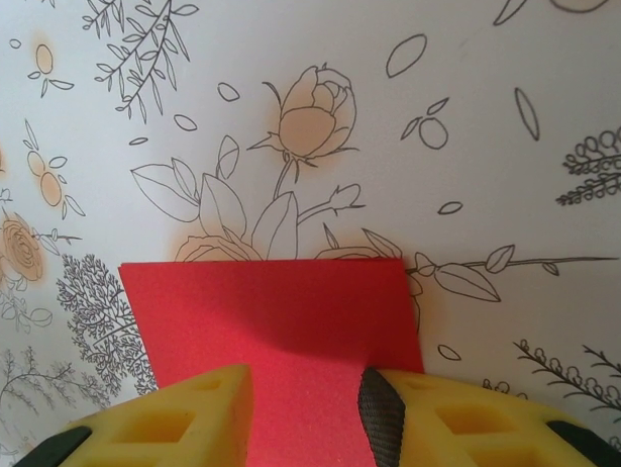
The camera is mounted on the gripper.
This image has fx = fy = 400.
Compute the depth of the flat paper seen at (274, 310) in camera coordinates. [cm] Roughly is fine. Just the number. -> 10
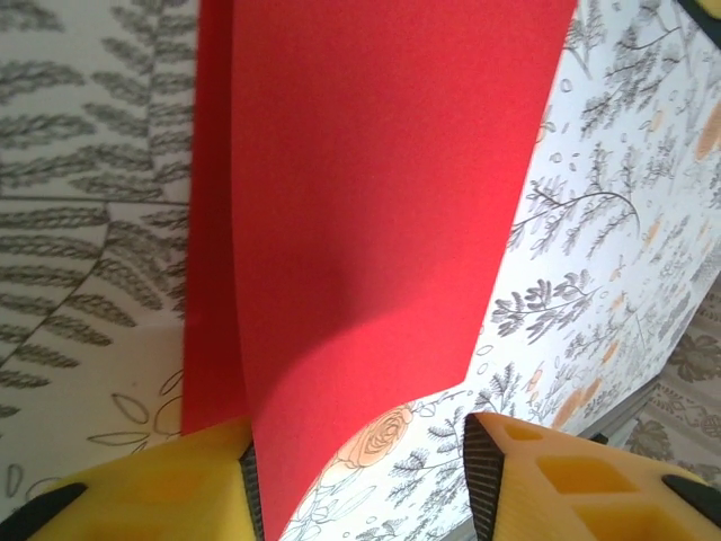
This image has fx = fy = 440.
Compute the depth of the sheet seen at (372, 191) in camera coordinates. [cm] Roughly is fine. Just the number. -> 10
